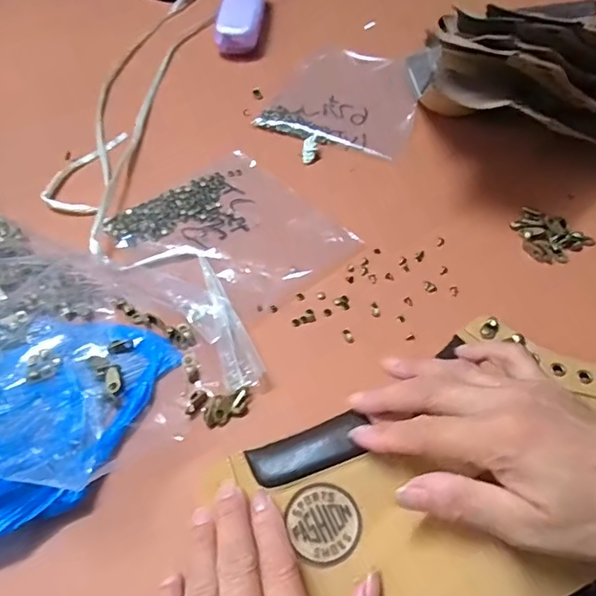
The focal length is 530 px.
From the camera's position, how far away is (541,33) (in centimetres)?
35.9

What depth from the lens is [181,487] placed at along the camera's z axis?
0.947 feet

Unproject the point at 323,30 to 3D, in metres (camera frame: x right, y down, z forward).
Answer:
(0.029, -0.304, 0.601)

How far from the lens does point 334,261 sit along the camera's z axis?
0.394m

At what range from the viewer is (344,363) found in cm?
33.7

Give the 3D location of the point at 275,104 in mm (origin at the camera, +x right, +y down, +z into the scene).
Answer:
(-22, -189, 517)

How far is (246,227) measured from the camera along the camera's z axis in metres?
0.416

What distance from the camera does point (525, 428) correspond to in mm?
235

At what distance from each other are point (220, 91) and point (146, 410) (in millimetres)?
351

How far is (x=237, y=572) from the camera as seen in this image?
0.242 metres

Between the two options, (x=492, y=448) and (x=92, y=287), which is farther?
(x=92, y=287)

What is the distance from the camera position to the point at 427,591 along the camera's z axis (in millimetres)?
255

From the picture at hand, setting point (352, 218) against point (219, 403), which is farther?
point (352, 218)

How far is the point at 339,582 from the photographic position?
26.2 cm

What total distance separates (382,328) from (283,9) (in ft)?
1.556

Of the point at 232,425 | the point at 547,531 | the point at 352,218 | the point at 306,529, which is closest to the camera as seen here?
the point at 547,531

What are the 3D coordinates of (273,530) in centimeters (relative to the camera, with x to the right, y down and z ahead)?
(-1.2, 11.5, 26.4)

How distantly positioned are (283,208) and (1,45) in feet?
1.760

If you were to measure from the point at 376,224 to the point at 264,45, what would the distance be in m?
0.295

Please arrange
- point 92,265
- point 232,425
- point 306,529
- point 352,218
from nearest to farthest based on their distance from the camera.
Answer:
point 306,529 → point 232,425 → point 92,265 → point 352,218

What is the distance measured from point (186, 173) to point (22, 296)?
16.8 cm

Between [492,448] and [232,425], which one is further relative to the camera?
[232,425]

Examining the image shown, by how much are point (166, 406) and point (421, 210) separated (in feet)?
0.831
